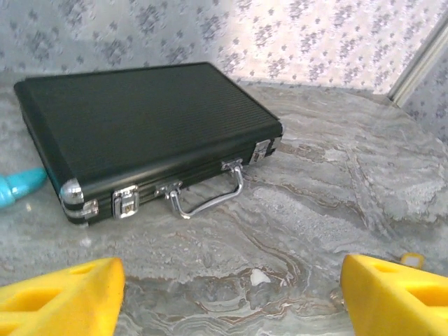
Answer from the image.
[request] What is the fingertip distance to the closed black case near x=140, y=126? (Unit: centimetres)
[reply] Approximately 26.1 cm.
